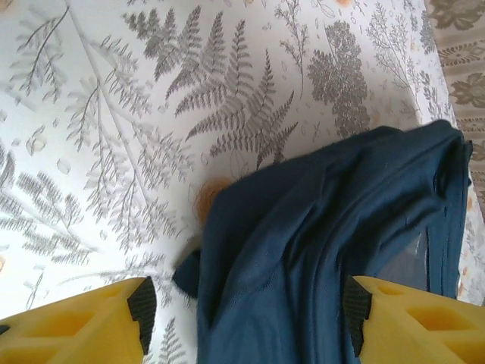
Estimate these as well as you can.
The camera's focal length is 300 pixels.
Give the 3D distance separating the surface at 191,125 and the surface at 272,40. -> 10.3cm
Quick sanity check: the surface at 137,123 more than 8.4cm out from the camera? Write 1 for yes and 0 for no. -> 1
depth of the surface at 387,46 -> 34.2cm
